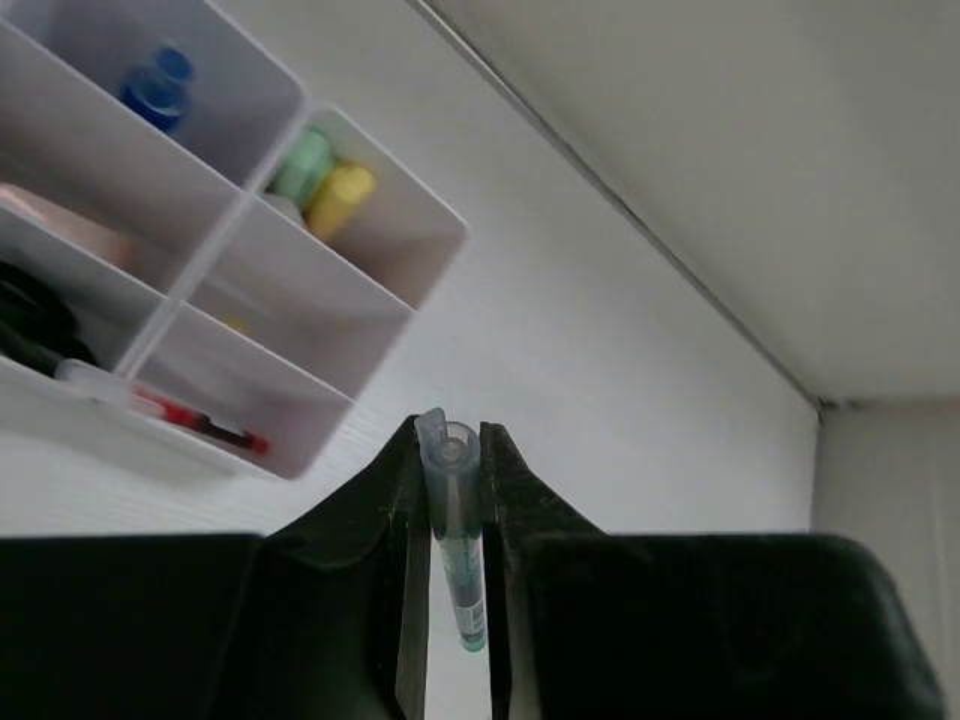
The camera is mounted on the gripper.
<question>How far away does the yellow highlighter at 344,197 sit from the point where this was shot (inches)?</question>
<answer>10.9 in</answer>
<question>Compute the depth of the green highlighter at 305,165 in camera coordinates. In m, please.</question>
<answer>0.263 m</answer>
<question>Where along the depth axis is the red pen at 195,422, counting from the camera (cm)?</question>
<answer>27.8 cm</answer>
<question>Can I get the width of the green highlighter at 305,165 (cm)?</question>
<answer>1.9 cm</answer>
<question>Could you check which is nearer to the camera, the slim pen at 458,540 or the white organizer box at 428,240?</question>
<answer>The slim pen</answer>
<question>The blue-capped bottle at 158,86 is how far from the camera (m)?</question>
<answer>0.220 m</answer>
